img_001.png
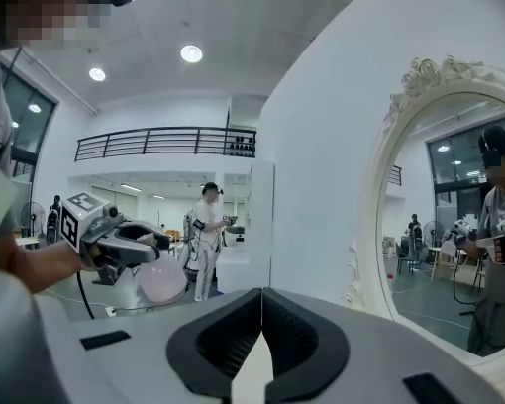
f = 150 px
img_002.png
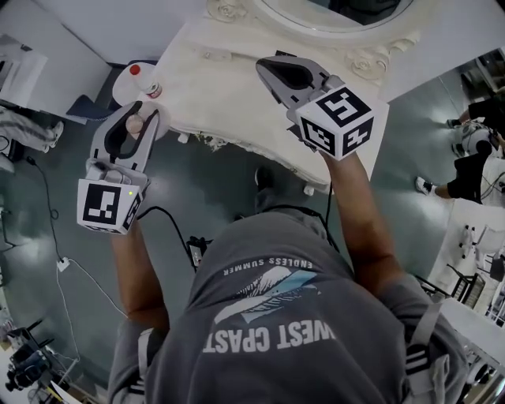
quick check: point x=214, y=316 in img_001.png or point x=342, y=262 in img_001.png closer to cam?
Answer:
point x=214, y=316 in img_001.png
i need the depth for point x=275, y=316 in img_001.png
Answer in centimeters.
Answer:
7.8
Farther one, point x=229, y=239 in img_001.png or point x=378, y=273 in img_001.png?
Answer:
point x=229, y=239 in img_001.png
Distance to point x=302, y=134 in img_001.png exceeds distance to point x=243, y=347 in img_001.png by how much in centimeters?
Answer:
82.4
